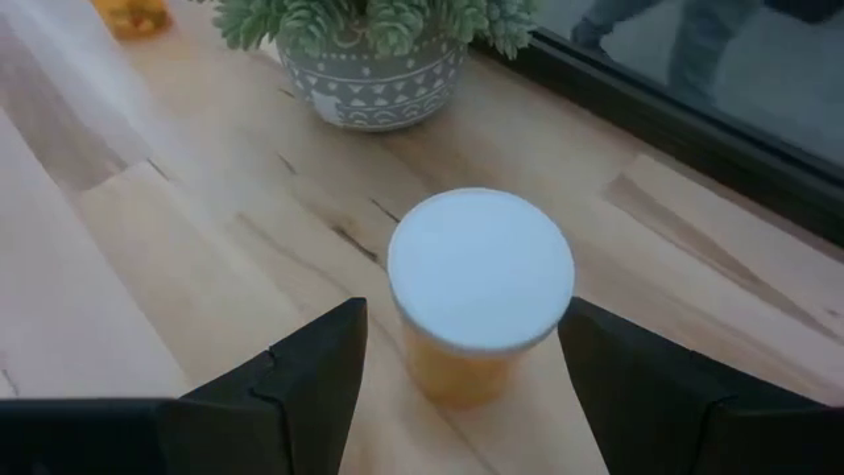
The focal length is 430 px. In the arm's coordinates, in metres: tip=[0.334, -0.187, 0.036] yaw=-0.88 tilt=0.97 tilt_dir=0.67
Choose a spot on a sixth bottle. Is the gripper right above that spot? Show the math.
Sixth bottle: pixel (482, 285)
Going straight down, the gripper lands at: (466, 314)
Gap right in the picture ≈ 0.002 m
Gap up in the picture ≈ -0.001 m
Picture right, in the arm's axes = (cos(yaw), sin(yaw)) = (cos(-0.88), sin(-0.88)) = (0.637, -0.771)
Picture up, in the arm's axes = (-sin(yaw), cos(yaw)) = (0.771, 0.637)
Move = gap right × picture right + gap up × picture up = 0.002 × (0.637, -0.771) + (-0.001) × (0.771, 0.637) = (0.001, -0.002) m
Target = tip + move = (0.334, -0.187) + (0.001, -0.002) = (0.335, -0.189) m
Length of the move = √(0.001² + (-0.002)²) = 0.002 m
Lined up (within 0.02 m)? 0.002 < 0.02, so yes
